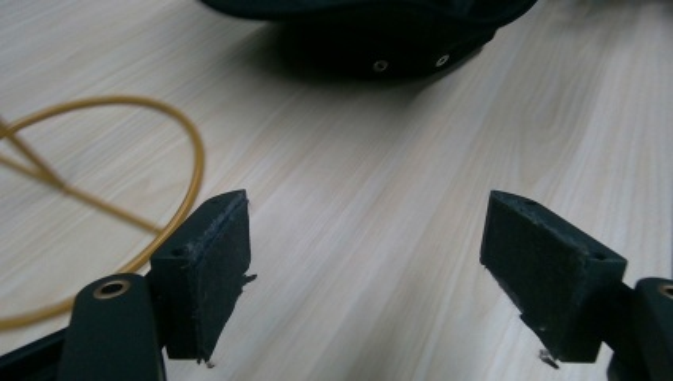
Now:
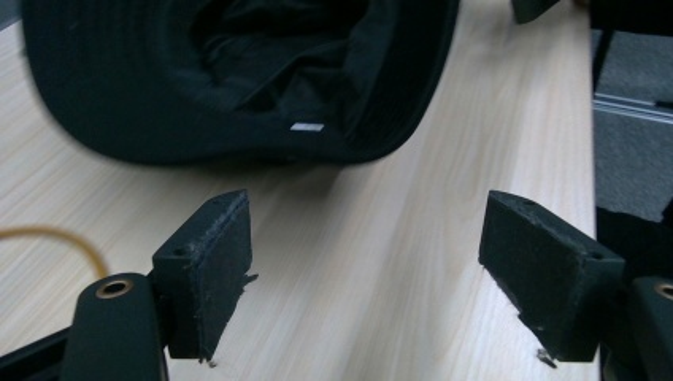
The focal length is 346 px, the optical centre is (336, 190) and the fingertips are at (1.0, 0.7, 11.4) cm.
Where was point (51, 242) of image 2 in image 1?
[149, 112]
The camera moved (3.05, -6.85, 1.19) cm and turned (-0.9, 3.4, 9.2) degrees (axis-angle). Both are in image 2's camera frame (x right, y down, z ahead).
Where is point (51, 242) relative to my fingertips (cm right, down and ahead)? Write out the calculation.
Same point in image 1: (149, 112)
Lens distortion: small
Without the rotation = (149, 112) rotated by (0.9, -3.4, -9.2) degrees = (110, 137)
Shift in y = 137 - 242 = -105 px
Pixels from centre = 137 - 190 = -53 px
Depth = (focal length * move down - pixels from centre * move ahead) / shift = (346 * (-6.85) - (-53) * 1.19) / (-105) = (-2370.1 - (-63.07)) / (-105) = -2307.03 / (-105) = 22.0 cm
Right of the camera: about -18.4 cm
Down from the camera: about 3.3 cm
From the fingertips = (right, down, depth) - fingertips = (-18.4, 3.3, 22.0) - (1.0, 0.7, 11.4) = (-19.4, 2.6, 10.6) cm
If I closed now, would that point be between the fingertips? no
